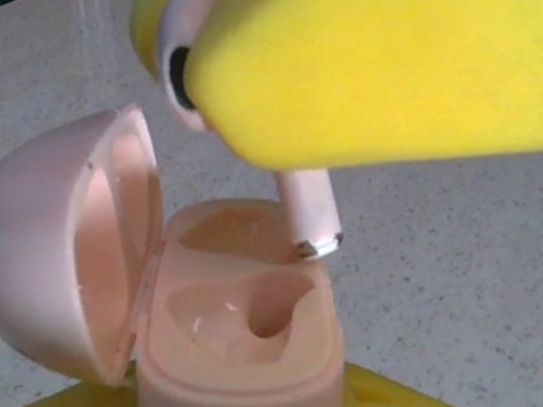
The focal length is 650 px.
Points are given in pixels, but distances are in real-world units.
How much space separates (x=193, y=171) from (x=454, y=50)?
40.4cm

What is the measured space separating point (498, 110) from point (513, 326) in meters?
0.31

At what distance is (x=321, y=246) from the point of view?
2.90 inches

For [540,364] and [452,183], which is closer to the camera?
[540,364]

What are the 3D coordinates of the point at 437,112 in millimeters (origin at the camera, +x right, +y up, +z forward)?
(15, 8, 59)

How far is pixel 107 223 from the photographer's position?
0.07m

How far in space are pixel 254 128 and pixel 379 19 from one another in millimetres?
17

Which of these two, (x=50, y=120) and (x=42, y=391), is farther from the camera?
(x=50, y=120)

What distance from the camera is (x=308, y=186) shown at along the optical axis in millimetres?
72

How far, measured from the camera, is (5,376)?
0.30m

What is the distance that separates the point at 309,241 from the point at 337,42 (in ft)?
0.08

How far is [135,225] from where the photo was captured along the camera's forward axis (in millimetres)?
74

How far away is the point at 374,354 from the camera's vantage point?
324 millimetres

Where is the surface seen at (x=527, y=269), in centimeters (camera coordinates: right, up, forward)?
(14.6, -3.8, 38.2)

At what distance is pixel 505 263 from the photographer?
38.5 cm

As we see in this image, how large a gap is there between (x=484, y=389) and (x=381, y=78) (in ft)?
0.93

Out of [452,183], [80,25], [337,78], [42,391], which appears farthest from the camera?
[80,25]

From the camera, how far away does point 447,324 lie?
13.50 inches

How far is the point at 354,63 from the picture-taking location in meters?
0.06

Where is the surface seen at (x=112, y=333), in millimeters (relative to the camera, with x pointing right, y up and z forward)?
(-15, -12, 62)

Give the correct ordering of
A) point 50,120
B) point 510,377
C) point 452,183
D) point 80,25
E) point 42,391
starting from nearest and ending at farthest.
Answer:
1. point 42,391
2. point 510,377
3. point 452,183
4. point 50,120
5. point 80,25

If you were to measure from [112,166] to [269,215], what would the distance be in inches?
0.88

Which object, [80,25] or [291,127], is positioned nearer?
[291,127]
